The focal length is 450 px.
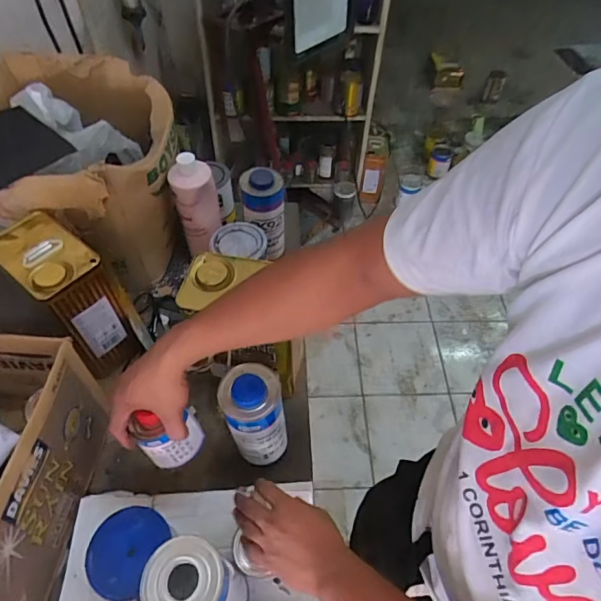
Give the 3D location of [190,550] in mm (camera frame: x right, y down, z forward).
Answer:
(-116, 263, 473)

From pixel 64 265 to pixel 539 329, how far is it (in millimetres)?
618

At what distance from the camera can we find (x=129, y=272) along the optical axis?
89.0 centimetres

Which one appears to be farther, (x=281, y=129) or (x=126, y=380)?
(x=281, y=129)

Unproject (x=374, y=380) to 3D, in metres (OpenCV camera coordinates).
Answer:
(0.258, 0.279, 1.567)

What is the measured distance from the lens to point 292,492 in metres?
0.68

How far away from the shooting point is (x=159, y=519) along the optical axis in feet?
1.88

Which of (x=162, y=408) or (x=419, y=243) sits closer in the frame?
(x=419, y=243)

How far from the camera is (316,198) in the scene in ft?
6.81

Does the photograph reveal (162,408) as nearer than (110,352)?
Yes

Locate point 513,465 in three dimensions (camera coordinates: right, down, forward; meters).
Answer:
(0.157, 0.122, 0.330)

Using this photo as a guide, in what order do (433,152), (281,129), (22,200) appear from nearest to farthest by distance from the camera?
(22,200)
(281,129)
(433,152)

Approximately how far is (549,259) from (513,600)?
253 millimetres

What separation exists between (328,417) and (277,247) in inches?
29.40

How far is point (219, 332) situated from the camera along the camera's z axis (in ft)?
1.58

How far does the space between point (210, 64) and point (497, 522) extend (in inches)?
59.05

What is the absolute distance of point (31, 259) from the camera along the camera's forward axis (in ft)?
2.18

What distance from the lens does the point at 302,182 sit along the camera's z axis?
2039mm

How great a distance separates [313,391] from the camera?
158.6cm

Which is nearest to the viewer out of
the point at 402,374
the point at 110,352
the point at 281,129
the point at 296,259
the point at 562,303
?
the point at 562,303

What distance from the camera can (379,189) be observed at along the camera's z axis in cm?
209.4

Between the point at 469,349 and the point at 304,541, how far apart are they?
49.85 inches

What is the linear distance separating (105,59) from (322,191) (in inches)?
51.21
